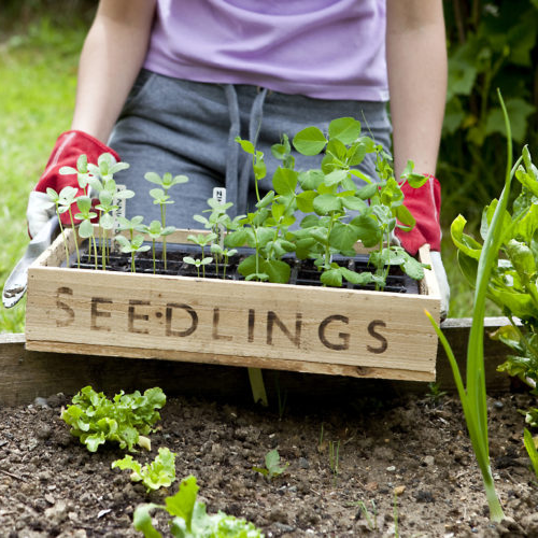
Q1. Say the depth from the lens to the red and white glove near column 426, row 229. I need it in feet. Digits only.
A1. 4.3

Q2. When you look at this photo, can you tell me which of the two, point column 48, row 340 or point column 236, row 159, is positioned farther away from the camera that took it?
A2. point column 236, row 159

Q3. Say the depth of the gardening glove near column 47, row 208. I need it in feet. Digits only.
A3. 4.4

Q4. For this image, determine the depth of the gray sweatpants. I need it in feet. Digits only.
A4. 5.0

